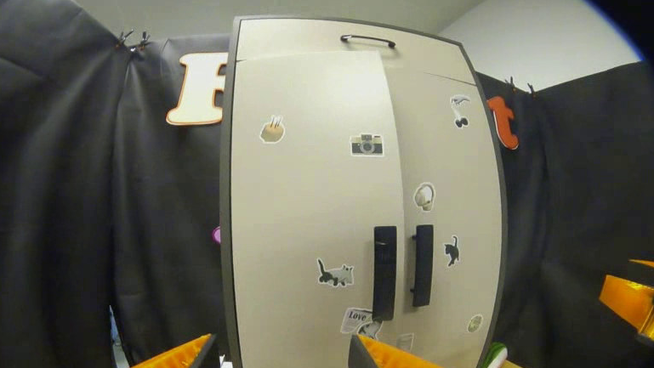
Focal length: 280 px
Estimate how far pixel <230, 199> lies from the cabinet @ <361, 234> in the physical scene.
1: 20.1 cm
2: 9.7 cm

1

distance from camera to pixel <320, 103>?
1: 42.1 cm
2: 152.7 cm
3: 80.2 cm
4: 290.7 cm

1

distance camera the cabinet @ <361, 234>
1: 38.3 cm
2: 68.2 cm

1

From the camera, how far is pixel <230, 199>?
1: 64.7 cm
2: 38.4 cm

2

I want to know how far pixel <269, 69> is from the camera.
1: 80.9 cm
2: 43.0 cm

2

